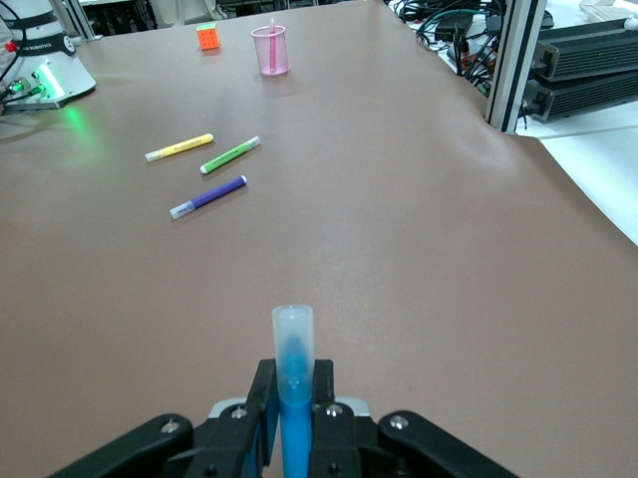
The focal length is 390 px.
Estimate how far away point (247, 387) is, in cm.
37.6
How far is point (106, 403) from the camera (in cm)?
37.8
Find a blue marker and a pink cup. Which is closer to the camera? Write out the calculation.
Blue marker: at (202, 199), depth ~ 60.2 cm
Pink cup: at (269, 44), depth ~ 96.6 cm
Compare the depths: 60.2 < 96.6
Answer: blue marker
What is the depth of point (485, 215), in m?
0.527
